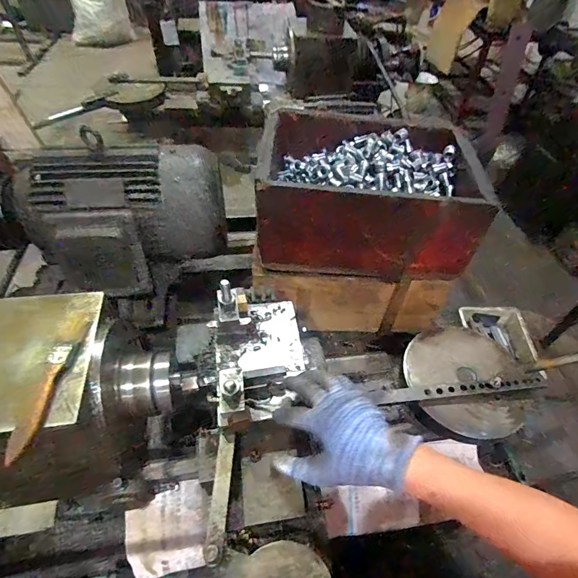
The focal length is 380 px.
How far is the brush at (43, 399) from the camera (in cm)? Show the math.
Opposite edges: (79, 317), (6, 466)
True size across the line of sight ≈ 14.6 cm
Size in pixels = √((79 - 6)² + (466 - 317)²) = 166 px
Depth = focal length · true size / size in pixels = 380 · 14.6 / 166 = 33.4 cm
